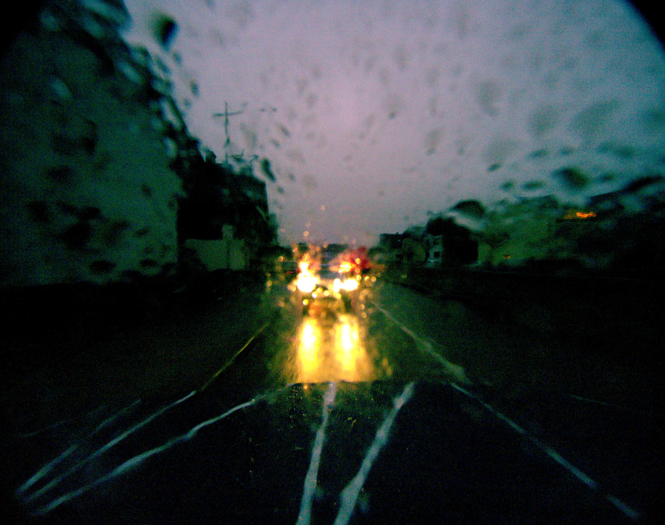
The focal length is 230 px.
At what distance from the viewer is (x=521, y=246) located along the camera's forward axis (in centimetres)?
2778

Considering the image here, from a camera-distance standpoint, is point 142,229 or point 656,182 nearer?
point 142,229

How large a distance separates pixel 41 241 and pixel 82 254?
1.07 m

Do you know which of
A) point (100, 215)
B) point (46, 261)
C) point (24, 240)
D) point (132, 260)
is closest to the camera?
point (24, 240)

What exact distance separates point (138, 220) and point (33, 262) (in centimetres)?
364

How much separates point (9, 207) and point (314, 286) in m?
7.84

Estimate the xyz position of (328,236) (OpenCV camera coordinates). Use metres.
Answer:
(-0.18, -0.97, 7.98)

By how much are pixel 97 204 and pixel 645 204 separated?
34889 mm

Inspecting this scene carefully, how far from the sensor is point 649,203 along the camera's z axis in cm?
1868

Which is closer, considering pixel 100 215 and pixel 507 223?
pixel 100 215

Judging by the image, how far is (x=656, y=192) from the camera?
19899mm

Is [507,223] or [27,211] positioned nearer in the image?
[27,211]

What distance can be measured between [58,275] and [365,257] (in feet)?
52.3

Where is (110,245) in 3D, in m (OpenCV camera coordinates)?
(-7.81, -0.67, 8.18)

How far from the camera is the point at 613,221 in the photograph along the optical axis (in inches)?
943

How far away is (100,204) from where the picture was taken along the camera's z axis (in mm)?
7803

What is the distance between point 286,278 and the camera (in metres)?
20.9

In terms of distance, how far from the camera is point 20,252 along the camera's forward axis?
5867 mm

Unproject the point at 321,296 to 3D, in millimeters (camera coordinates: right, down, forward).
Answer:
(-431, 1059, 7883)

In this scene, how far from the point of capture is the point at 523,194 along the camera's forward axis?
27.2m

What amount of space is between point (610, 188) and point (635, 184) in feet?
6.04

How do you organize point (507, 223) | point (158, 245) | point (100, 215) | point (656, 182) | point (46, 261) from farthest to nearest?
point (507, 223) → point (656, 182) → point (158, 245) → point (100, 215) → point (46, 261)

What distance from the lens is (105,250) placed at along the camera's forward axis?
799cm
